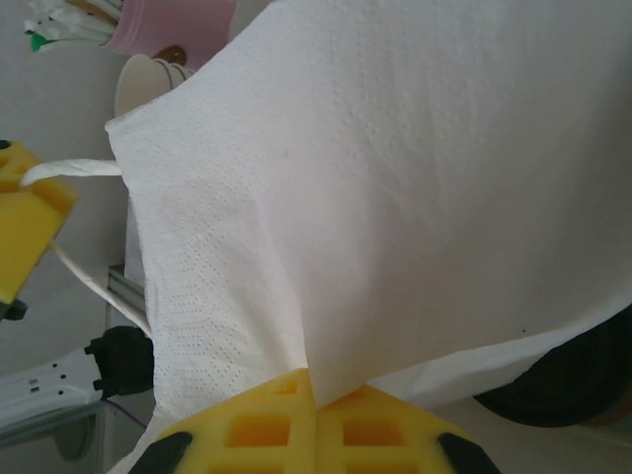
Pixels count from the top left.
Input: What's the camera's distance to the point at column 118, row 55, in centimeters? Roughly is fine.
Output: 73
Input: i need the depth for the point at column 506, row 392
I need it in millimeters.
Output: 194
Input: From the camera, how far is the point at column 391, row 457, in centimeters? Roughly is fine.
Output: 6
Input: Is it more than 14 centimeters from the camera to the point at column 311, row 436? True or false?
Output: false
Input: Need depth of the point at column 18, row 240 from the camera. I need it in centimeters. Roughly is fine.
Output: 14
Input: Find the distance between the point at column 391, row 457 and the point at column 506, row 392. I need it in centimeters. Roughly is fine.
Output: 17
